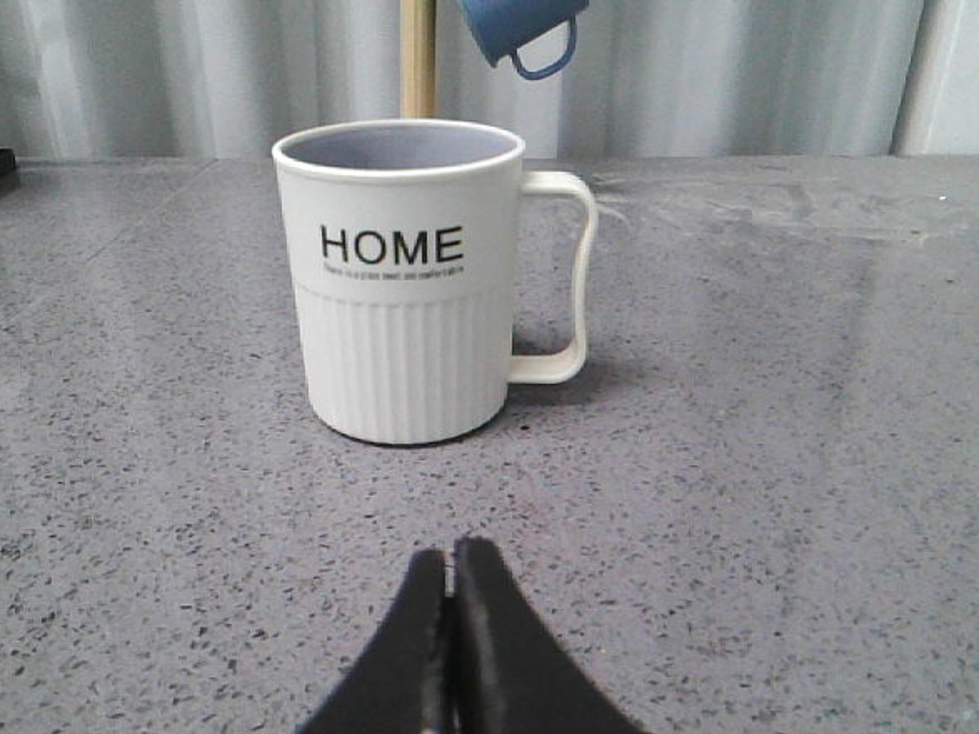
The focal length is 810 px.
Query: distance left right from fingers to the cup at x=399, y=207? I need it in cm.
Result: 1.3 cm to the left.
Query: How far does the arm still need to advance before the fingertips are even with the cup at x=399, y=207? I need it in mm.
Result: Approximately 131 mm.
